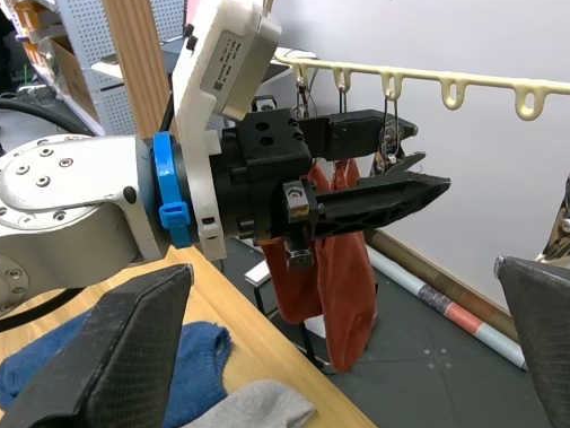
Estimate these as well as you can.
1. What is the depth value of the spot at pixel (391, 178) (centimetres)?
It's roughly 21.4 cm from the lens.
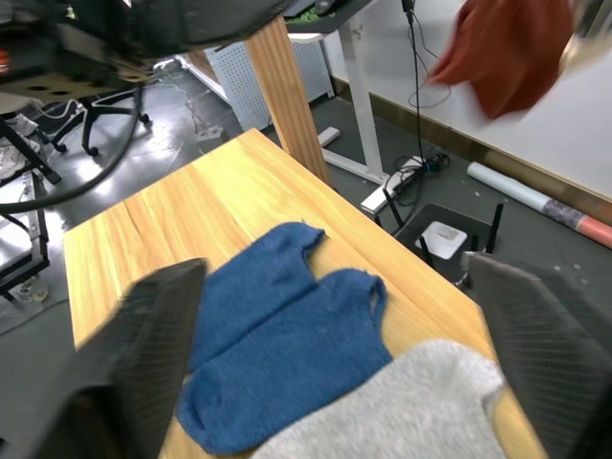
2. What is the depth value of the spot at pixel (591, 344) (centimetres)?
It's roughly 6.1 cm from the lens.
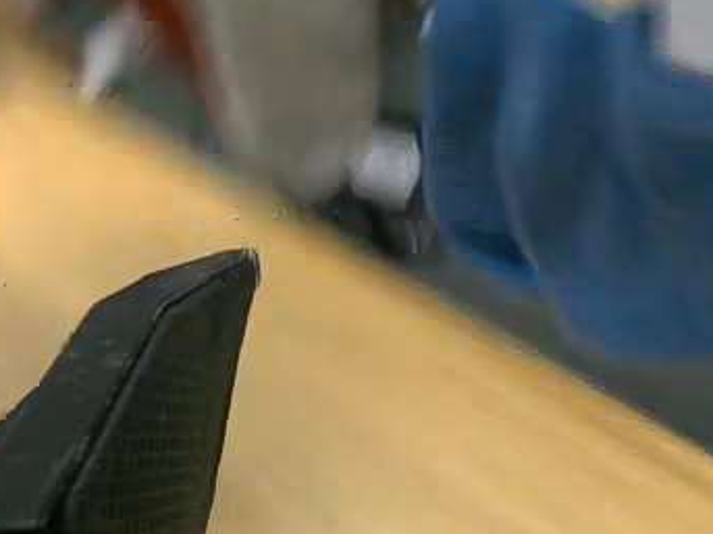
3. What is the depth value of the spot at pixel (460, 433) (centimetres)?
It's roughly 33.9 cm from the lens.
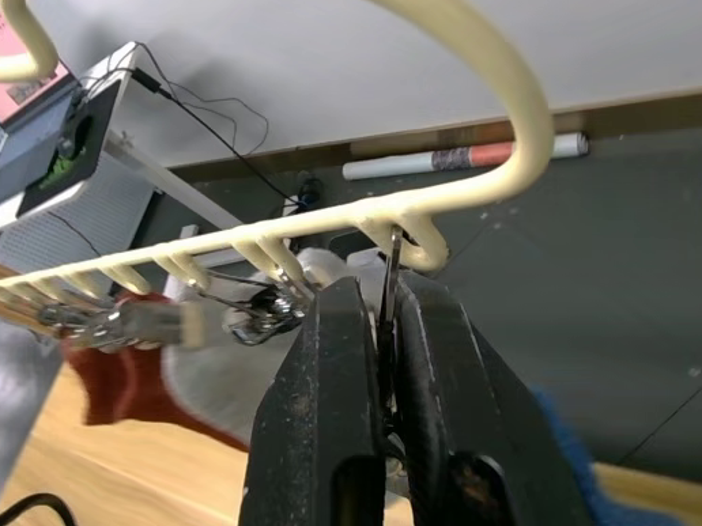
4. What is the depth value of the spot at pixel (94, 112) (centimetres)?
It's roughly 103.4 cm from the lens.
